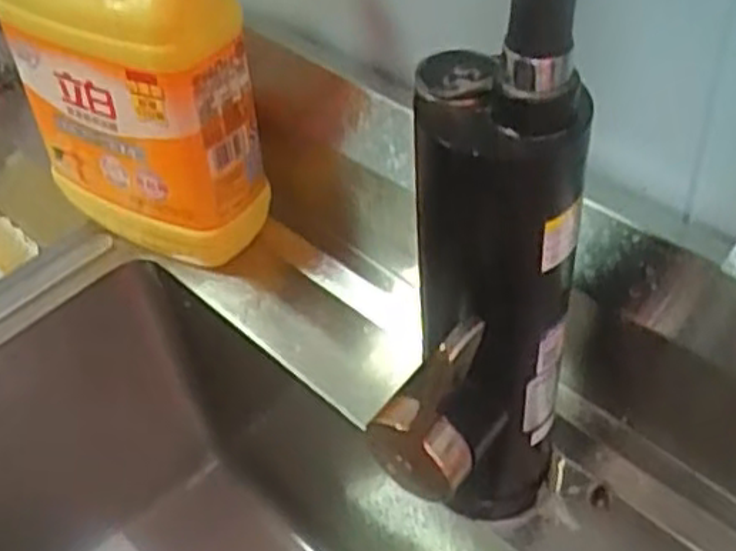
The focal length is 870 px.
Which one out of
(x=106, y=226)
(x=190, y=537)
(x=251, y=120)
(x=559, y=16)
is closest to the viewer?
(x=559, y=16)

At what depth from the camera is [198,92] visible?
0.441m

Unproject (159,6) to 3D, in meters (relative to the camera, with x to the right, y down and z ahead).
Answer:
(-0.100, -0.129, 0.410)

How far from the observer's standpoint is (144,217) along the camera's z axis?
20.20 inches

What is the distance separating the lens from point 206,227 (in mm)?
497

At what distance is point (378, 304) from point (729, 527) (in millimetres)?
213

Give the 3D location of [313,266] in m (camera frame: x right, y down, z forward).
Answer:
(-0.034, -0.006, 0.537)

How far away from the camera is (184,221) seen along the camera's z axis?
0.495 meters

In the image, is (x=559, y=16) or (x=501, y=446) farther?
(x=501, y=446)

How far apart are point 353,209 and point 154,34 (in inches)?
6.00

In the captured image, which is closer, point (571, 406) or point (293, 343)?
point (571, 406)

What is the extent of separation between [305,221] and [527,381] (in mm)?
240

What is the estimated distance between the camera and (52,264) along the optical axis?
543 millimetres

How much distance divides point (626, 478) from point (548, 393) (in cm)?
9.3

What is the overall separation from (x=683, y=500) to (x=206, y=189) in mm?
290

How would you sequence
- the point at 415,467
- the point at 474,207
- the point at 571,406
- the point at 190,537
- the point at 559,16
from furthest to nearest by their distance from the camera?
the point at 190,537, the point at 571,406, the point at 415,467, the point at 474,207, the point at 559,16

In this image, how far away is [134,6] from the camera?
420 millimetres

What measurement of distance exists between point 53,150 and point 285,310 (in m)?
0.171

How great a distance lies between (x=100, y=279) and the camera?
0.547m

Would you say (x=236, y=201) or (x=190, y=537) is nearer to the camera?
(x=236, y=201)

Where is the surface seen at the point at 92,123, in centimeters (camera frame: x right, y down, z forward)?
(-15.2, -8.4, 47.7)

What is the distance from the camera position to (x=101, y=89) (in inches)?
17.92

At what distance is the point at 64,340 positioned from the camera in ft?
1.793
